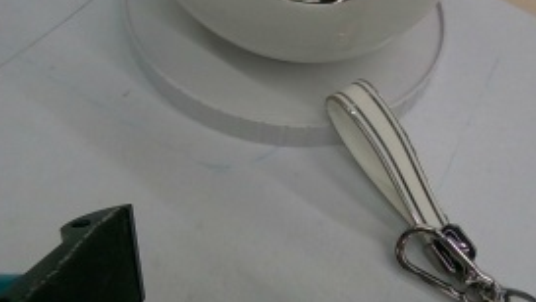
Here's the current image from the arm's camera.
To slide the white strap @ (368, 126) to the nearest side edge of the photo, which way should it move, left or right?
Right

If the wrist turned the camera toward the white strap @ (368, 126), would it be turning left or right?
Right

